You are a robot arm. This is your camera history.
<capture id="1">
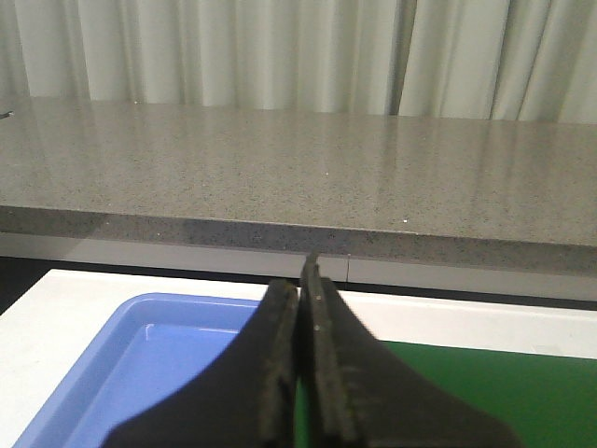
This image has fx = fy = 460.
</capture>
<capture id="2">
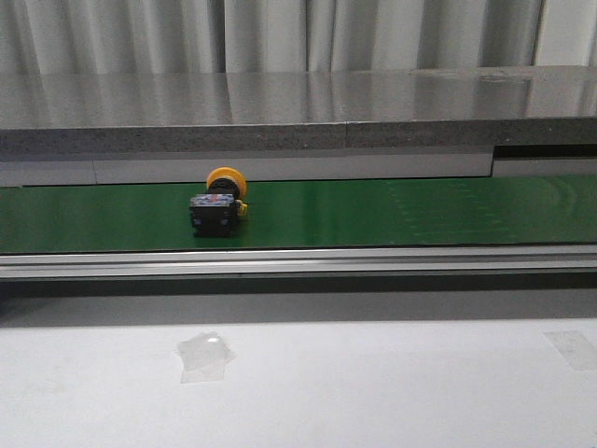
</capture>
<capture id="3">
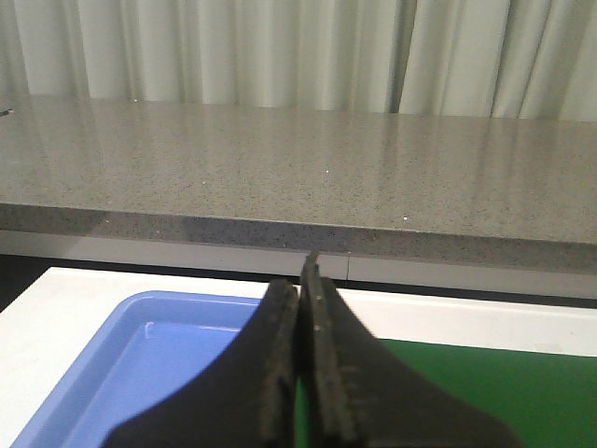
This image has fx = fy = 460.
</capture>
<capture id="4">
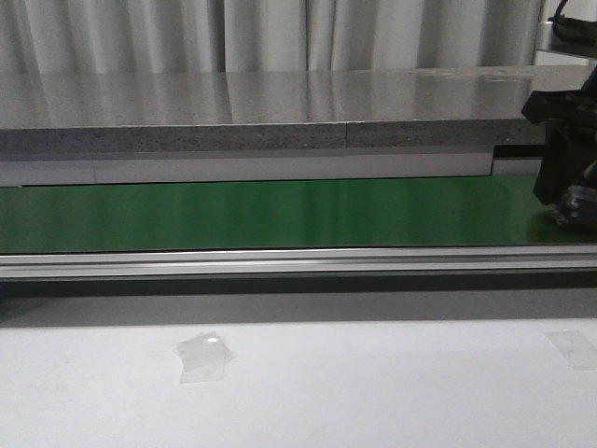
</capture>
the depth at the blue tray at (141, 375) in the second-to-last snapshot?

474 mm

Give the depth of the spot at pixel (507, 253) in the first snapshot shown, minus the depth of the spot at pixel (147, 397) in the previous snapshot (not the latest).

124 mm

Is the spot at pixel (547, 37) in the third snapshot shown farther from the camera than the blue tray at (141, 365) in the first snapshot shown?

yep

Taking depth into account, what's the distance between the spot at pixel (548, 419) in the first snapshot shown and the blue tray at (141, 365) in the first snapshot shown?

385 mm

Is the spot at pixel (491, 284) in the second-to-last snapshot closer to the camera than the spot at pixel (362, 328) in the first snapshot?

nope

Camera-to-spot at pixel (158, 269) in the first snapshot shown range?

653 mm

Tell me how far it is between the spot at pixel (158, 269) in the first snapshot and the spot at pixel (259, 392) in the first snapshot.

621 mm

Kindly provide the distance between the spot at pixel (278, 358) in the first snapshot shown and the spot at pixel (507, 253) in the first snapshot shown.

560 mm

